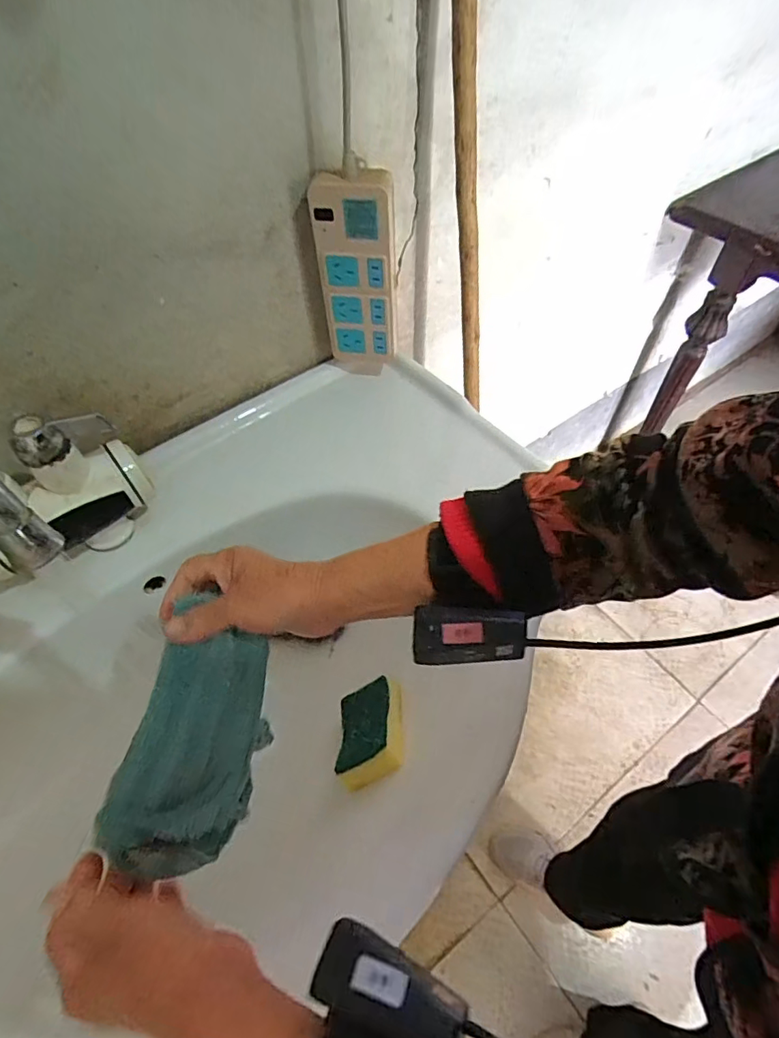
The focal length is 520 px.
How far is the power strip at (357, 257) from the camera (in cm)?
56.6
